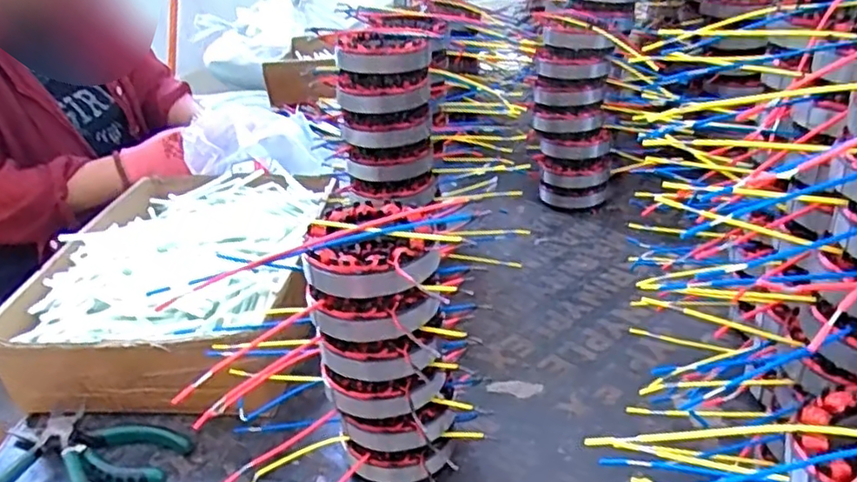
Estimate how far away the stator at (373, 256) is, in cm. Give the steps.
Opposite edges: (302, 257), (440, 256)
Physical size ≈ 9.0 cm
Size in the image = sqrt((440 - 302)^2 + (257 - 256)^2) = 138 px
Focal length ≈ 660 px
Depth = focal length * physical size / size in the image = 660 * 9.0 / 138 = 43.0 cm
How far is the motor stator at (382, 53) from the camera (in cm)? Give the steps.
Opposite edges: (335, 53), (430, 53)
Physical size ≈ 9.0 cm
Size in the image = 430 - 335 = 95 px
Depth = focal length * physical size / size in the image = 660 * 9.0 / 95 = 62.5 cm
